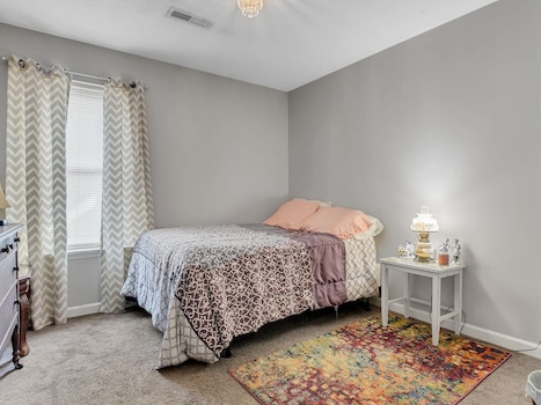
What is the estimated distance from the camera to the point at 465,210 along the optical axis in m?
2.66

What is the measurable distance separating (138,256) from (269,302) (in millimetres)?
1363

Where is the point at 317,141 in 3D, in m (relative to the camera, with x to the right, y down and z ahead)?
(0.57, -0.72, 4.07)

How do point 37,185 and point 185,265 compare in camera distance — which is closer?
point 185,265

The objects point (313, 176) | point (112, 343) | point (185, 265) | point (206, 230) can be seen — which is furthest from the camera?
point (313, 176)

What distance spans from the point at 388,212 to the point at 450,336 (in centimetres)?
117

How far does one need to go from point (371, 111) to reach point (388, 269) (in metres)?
1.57

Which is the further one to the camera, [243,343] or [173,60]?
[173,60]

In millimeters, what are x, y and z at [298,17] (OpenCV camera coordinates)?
(226, -1476, 2743)

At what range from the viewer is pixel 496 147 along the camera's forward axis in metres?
2.47

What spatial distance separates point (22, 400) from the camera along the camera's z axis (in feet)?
6.08

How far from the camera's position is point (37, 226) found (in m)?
2.95

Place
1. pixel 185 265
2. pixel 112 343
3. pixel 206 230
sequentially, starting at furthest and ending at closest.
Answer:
pixel 206 230, pixel 112 343, pixel 185 265

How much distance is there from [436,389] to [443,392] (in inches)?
1.6

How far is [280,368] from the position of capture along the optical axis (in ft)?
7.01

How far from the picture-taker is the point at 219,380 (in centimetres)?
203

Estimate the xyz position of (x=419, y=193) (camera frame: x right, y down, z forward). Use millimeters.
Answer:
(1318, -76, 2983)

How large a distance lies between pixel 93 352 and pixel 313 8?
2953mm

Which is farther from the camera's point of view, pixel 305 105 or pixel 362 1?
pixel 305 105

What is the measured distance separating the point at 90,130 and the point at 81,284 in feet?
4.71

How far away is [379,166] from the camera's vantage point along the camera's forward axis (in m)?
3.35

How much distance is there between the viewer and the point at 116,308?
3.28 meters

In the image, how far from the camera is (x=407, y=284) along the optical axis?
2.95m
